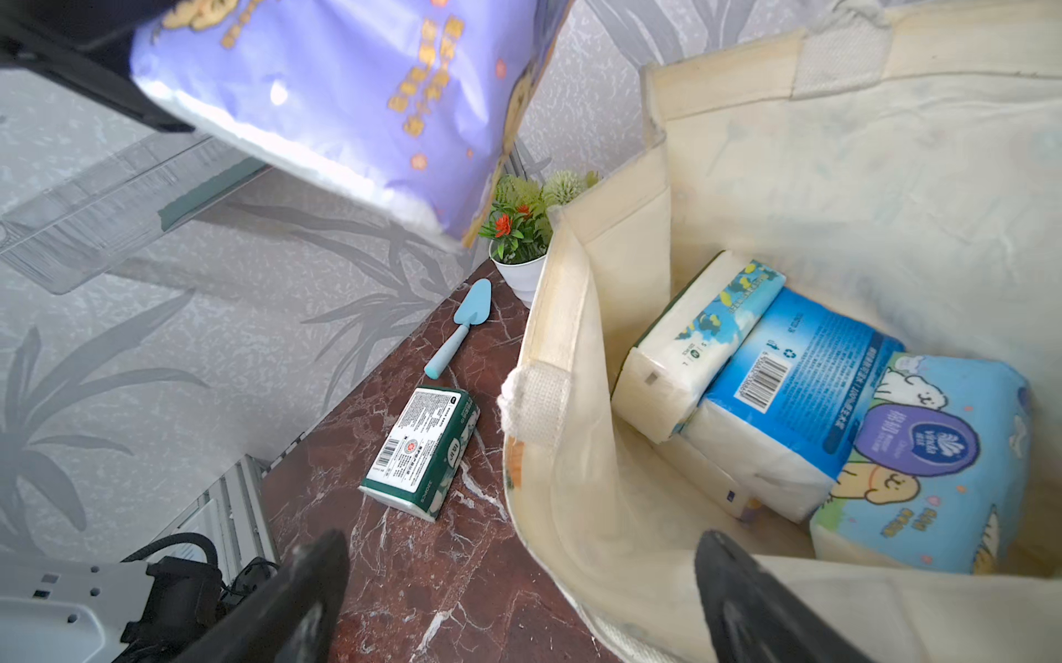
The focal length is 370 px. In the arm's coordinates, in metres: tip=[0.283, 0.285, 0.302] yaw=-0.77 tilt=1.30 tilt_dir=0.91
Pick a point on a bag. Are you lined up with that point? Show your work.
Bag: pixel (875, 169)
Spot straight below the gripper: below the image
Error right in the image ≈ 0.206 m
Error up in the image ≈ 0.196 m
Image right, in the arm's axes = (cos(yaw), sin(yaw)) = (cos(-0.77), sin(-0.77)) = (0.718, -0.696)
Image up, in the arm's axes = (-sin(yaw), cos(yaw)) = (0.696, 0.718)
Move = error right * image right + error up * image up = 0.206 * (0.718, -0.696) + 0.196 * (0.696, 0.718) = (0.284, -0.003) m
Goal = tip + move = (0.283, 0.285) + (0.284, -0.003) = (0.567, 0.282) m
Length of the move = sqrt(0.284^2 + (-0.003)^2) = 0.284 m
Lined up (within 0.02 m)? 0.284 >= 0.02, so no
